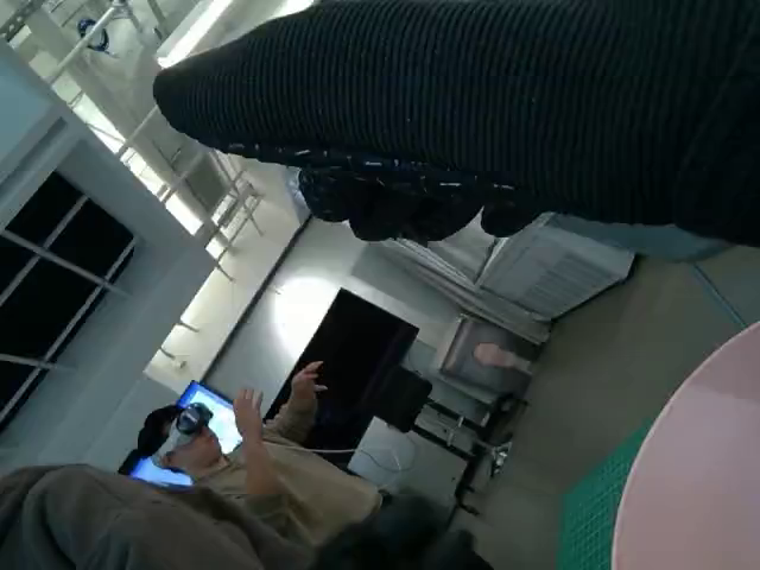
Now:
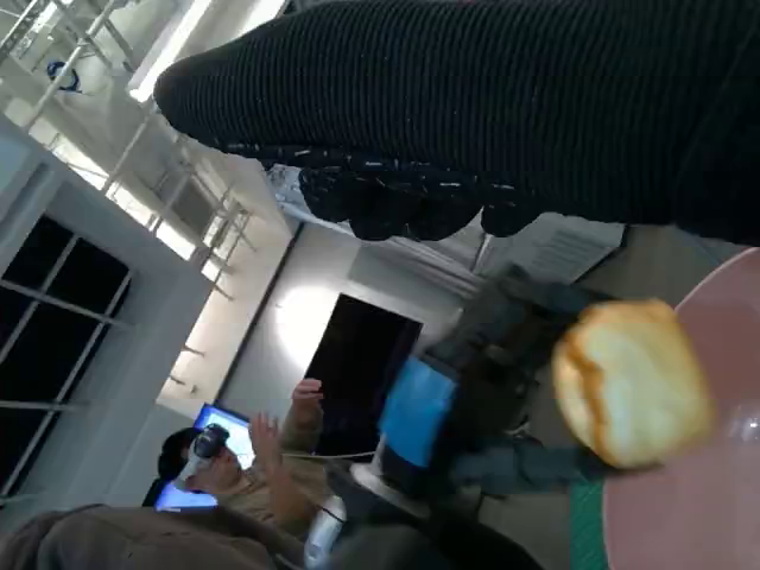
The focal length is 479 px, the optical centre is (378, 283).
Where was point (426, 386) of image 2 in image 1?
moved
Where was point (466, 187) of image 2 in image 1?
on the gripper
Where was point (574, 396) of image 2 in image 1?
moved
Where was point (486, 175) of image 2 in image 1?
on the gripper
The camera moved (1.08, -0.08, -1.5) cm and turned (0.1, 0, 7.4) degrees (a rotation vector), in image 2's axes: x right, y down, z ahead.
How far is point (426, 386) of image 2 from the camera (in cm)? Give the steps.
Same point in image 1: it moved, so can't triangulate
Depth ≈ 18.5 cm
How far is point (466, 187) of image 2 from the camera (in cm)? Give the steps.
Same point in image 1: it moves with the camera, so can't triangulate
Depth ≈ 10.0 cm
